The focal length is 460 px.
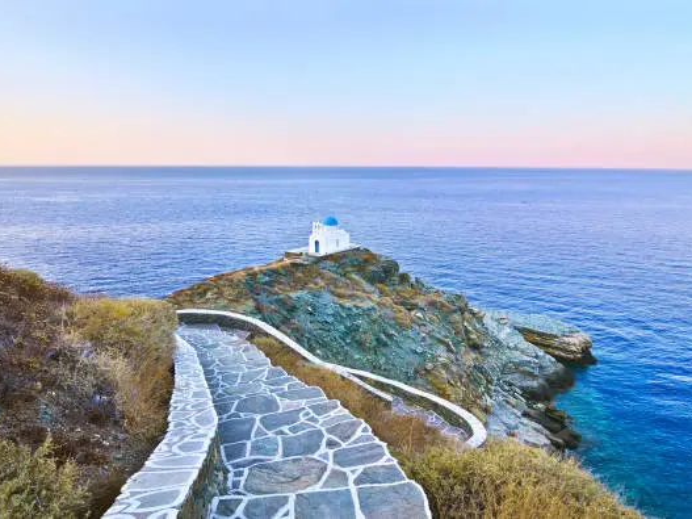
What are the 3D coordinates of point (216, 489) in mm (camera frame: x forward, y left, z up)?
(5527, 1581, -2791)

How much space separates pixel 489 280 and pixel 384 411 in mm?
43959

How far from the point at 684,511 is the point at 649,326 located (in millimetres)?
22383

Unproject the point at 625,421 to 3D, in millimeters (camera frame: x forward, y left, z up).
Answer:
(24855, -14825, -8585)

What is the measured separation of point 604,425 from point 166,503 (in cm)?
2629

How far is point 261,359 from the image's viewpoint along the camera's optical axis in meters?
11.2

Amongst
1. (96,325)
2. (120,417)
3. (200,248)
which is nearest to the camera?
(120,417)

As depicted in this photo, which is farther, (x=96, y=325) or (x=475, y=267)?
(x=475, y=267)

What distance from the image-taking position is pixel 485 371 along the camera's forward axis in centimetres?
2777

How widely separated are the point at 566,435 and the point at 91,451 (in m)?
23.7

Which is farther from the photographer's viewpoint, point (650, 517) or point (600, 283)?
point (600, 283)

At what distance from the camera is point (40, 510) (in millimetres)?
3831

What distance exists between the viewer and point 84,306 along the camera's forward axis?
9007 millimetres

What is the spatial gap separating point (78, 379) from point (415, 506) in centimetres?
490

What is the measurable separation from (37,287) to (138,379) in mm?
3894

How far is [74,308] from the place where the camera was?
878cm

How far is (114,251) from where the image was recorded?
57806 millimetres

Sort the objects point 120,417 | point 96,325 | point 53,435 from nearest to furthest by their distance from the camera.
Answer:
point 53,435 → point 120,417 → point 96,325

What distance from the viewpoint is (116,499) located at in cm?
443

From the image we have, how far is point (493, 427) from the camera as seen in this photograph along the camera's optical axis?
68.7ft

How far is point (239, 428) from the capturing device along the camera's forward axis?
7422mm

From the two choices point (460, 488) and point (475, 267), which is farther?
point (475, 267)

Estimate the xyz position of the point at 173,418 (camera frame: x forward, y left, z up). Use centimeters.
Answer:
(676, 257, -237)
